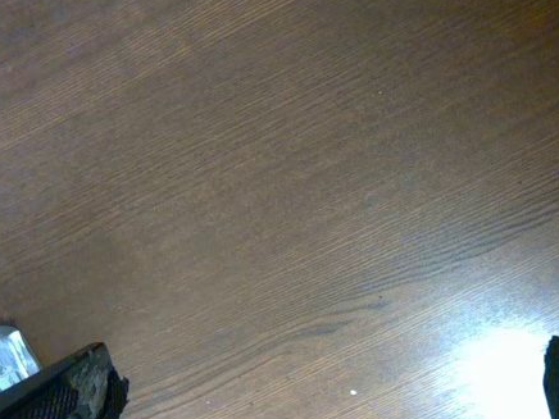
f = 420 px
What's the depth of the surface at (x=90, y=185) in this frame?
A. 26.3cm
B. 78.3cm
C. 37.9cm
D. 54.5cm
C.

How far away from the viewer does the surface at (x=39, y=83) sit?
A. 18.8cm
B. 37.9cm
C. 76.4cm
D. 154.0cm
B.

Could you tell me how far apart the surface at (x=539, y=205) and the surface at (x=372, y=377) really are?
A. 21.6cm
B. 11.7cm
C. 74.0cm
D. 40.0cm
A.

Checking: how far is the surface at (x=372, y=377) from my camera right now?
A. 58.4cm
B. 36.9cm
B.

distance from camera to the surface at (x=539, y=205)?
A. 20.0cm
B. 35.4cm
B.

Tell me if the surface at (x=151, y=369) is nearer to the camera than 20cm.
A. No
B. Yes
A.

